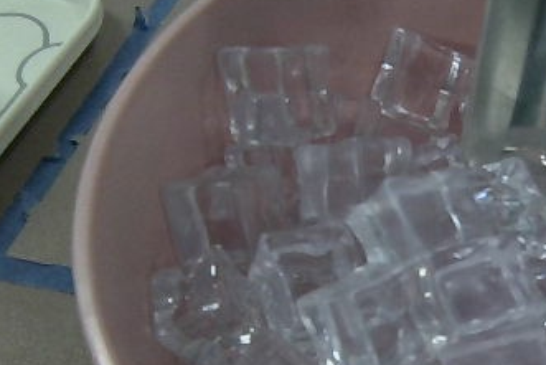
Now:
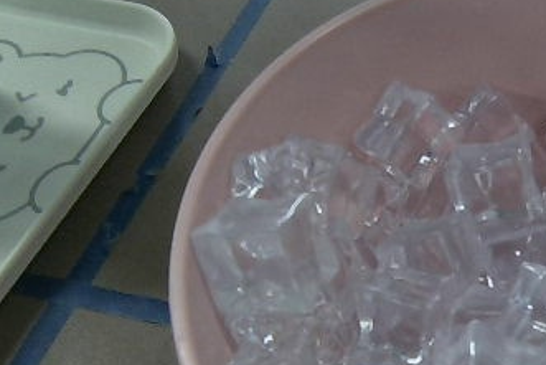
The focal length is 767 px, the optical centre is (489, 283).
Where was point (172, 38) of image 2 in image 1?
[97, 0]
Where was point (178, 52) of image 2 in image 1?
[104, 13]
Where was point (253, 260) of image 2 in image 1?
moved
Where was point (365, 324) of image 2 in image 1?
moved
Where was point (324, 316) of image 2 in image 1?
moved
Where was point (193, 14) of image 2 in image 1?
out of view
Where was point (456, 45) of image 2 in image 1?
out of view
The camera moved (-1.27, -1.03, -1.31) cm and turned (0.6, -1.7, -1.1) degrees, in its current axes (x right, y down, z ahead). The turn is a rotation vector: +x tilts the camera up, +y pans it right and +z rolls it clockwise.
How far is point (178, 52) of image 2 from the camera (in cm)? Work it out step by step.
In image 1: (104, 13)
Lens distortion: small
Corrected for the turn = (104, 13) rotated by (-0.6, 1.7, 1.1) degrees = (138, 19)
Shift in x = 138 - 178 = -40 px
Pixels from centre = 138 - 489 = -351 px
Depth = (focal length * move right - pixels from centre * move ahead) / shift = (767 * (-1.27) - (-351) * (-1.31)) / (-40) = (-974.09 - 459.81) / (-40) = -1433.9 / (-40) = 35.8 cm
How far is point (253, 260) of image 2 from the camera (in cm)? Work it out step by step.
In image 1: it moved, so can't triangulate
Estimated depth ≈ 18.8 cm
